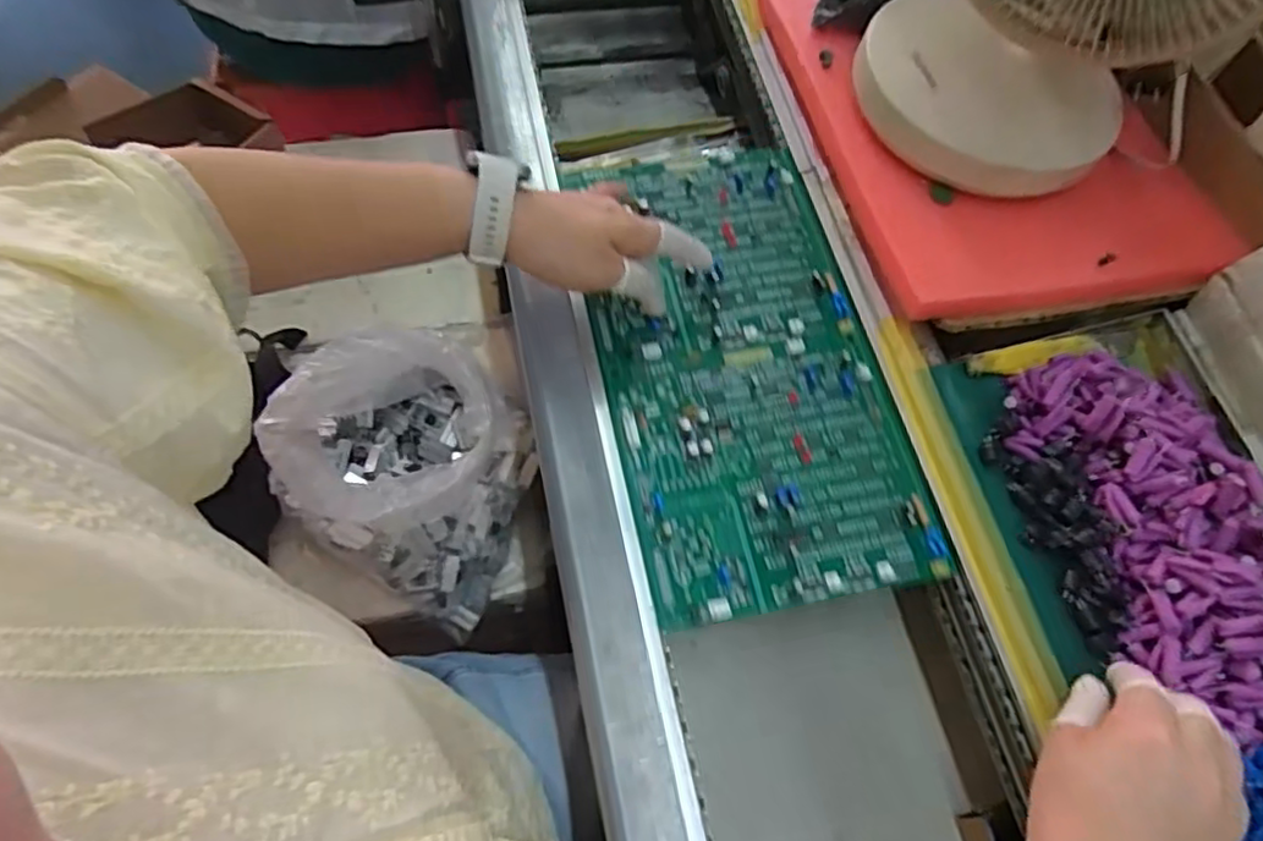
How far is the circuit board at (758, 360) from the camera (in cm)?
51.9
